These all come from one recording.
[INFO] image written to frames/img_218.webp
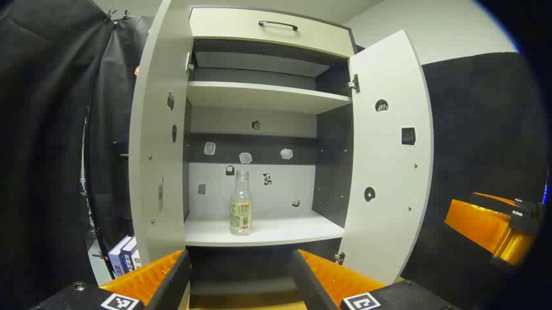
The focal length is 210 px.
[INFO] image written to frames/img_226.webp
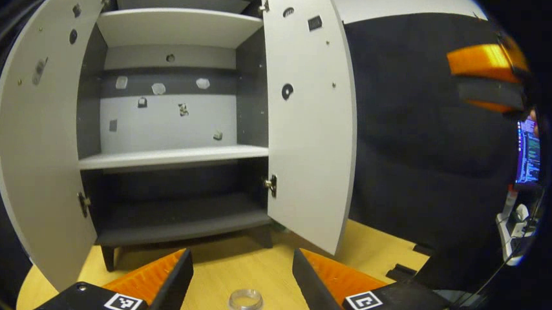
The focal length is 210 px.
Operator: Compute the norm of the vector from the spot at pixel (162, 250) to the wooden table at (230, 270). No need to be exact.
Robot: 21 cm.
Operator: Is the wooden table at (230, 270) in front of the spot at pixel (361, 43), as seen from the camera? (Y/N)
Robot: Y.
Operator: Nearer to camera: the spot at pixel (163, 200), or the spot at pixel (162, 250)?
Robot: The spot at pixel (162, 250).
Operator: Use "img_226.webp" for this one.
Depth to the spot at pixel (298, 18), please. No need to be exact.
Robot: 36 cm.
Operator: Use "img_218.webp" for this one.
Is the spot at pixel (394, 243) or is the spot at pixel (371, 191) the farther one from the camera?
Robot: The spot at pixel (371, 191).
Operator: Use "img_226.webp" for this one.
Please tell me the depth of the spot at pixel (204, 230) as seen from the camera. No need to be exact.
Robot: 48 cm.
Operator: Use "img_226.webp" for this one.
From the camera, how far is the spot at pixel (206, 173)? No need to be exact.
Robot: 71 cm.
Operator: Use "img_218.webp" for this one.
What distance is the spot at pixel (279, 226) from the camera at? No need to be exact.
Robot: 61 cm.
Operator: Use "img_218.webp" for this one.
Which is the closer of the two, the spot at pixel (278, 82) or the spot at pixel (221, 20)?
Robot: The spot at pixel (221, 20).
